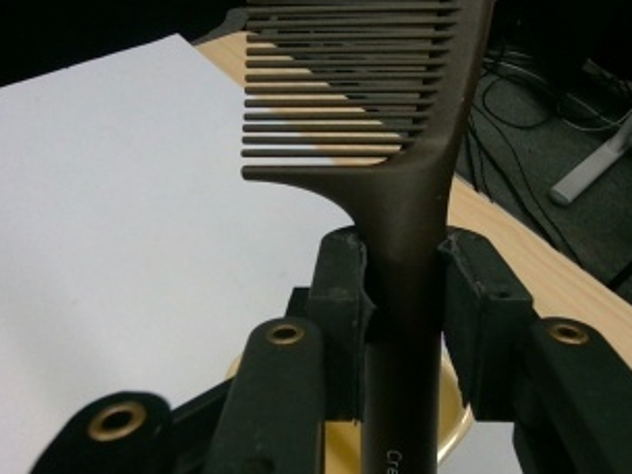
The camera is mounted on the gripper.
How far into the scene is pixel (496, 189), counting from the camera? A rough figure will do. 134 centimetres
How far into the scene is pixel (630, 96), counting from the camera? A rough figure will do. 159 centimetres
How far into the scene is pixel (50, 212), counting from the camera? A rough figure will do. 36 centimetres
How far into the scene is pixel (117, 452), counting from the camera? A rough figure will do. 6 centimetres
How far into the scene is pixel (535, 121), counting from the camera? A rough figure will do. 156 centimetres
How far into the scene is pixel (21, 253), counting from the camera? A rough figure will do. 34 centimetres
